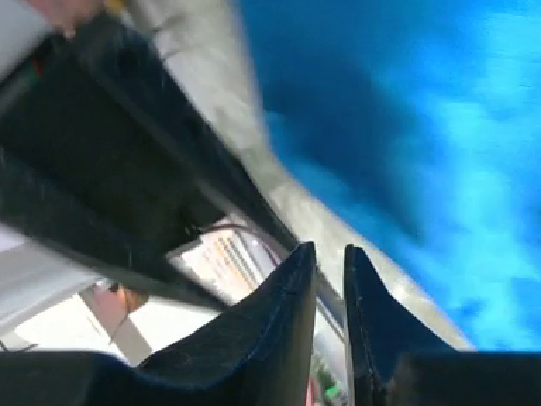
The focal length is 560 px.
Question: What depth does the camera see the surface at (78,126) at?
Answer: 20.4 centimetres, roughly.

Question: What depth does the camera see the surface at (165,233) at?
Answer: 23.2 centimetres, roughly.

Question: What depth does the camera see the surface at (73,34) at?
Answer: 19.9 centimetres, roughly.

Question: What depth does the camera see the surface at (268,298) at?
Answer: 10.6 centimetres, roughly.

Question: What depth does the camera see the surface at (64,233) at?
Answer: 20.3 centimetres, roughly.

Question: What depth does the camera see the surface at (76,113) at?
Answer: 20.3 centimetres, roughly.

